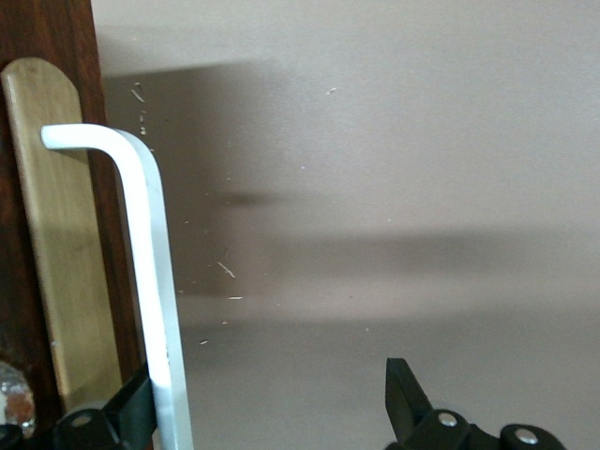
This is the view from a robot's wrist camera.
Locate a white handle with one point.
(151, 282)
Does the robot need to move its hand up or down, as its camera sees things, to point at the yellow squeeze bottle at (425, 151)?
No yellow squeeze bottle in this image
